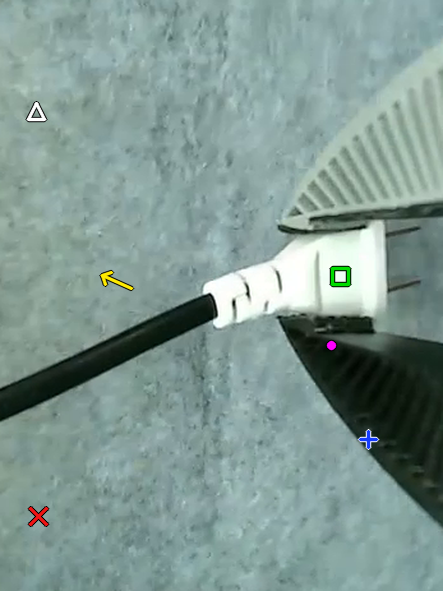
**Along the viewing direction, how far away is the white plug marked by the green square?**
Maybe 5 inches.

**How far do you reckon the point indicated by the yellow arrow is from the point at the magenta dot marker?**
Roughly 3 inches in a straight line.

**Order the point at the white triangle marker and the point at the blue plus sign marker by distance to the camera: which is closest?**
The point at the blue plus sign marker, by the look of it.

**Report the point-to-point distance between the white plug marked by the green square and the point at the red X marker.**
Best guess: 4 inches.

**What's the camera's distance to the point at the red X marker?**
It's 6 inches away.

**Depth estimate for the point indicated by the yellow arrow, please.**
Approximately 6 inches.

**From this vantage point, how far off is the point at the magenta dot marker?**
Its depth is about 4 inches.

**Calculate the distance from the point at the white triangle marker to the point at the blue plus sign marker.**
I'd say 4 inches.

